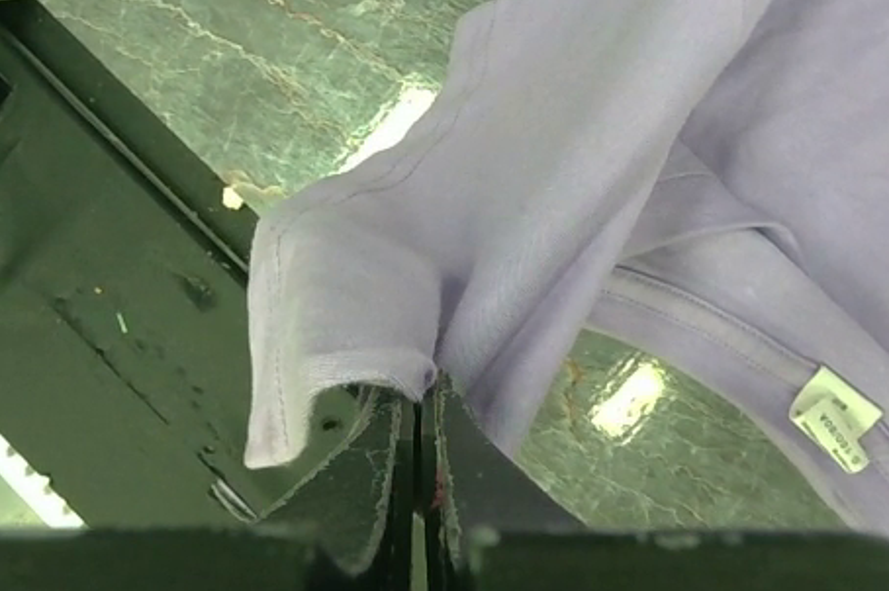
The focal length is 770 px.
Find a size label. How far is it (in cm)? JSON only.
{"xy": [833, 413], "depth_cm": 25.9}
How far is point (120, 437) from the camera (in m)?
0.299
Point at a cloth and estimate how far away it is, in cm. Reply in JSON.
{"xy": [754, 145], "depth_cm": 26.7}
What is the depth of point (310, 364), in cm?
13.9
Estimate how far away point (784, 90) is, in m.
0.265
